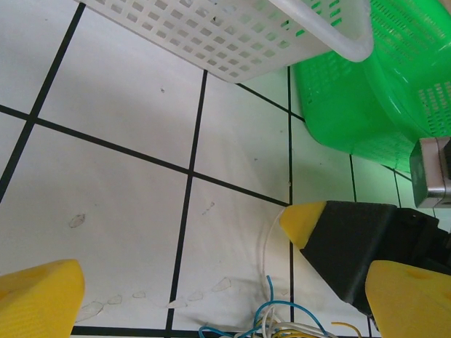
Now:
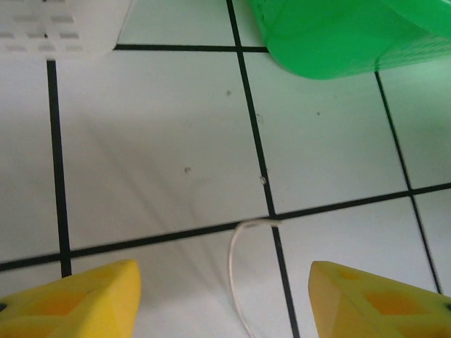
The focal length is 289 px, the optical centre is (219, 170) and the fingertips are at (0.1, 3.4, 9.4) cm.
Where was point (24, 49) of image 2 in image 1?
[202, 57]
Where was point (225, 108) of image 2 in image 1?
[278, 138]
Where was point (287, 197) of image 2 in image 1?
[298, 197]
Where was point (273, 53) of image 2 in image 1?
[307, 123]
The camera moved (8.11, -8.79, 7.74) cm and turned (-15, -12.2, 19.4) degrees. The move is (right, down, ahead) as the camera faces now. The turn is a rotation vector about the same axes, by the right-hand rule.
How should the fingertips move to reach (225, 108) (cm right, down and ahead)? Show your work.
Same point in image 1: (278, 138)
Lens distortion: small
Corrected for the turn = (278, 138) rotated by (15, 12.2, -19.4) degrees = (322, 21)
Parallax in x = 322 - 225 = 97 px
Pixels from centre = 322 - 219 = 103 px
Depth = (focal length * move right - pixels from centre * move ahead) / parallax = (289 * 8.11 - 103 * 7.74) / 97 = (2343.79 - 797.22) / 97 = 1546.57 / 97 = 15.9 cm
Right of the camera = (x - centre x) * depth / focal length = (225 - 219) * 15.9 / 289 = 0.3 cm
Down from the camera = (y - centre y) * depth / focal length = (108 - 170) * 15.9 / 289 = -3.4 cm
Offset = (right, down, depth) - fingertips = (0.3, -3.4, 15.9) - (0.1, 3.4, 9.4) = (0.2, -6.8, 6.5) cm
Between the fingers? no
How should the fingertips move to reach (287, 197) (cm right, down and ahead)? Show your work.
Same point in image 1: (298, 197)
Lens distortion: small
Corrected for the turn = (298, 197) rotated by (15, 12.2, -19.4) degrees = (363, 78)
Parallax in y = 78 - 197 = -119 px
Pixels from centre = 78 - 170 = -92 px
Depth = (focal length * move down - pixels from centre * move ahead) / parallax = (289 * (-8.79) - (-92) * 7.74) / (-119) = (-2540.31 - (-712.08)) / (-119) = -1828.23 / (-119) = 15.4 cm
Right of the camera = (x - centre x) * depth / focal length = (287 - 219) * 15.4 / 289 = 3.6 cm
Down from the camera = (y - centre y) * depth / focal length = (197 - 170) * 15.4 / 289 = 1.4 cm
Offset = (right, down, depth) - fingertips = (3.6, 1.4, 15.4) - (0.1, 3.4, 9.4) = (3.5, -2.0, 6.0) cm
Between the fingers? no
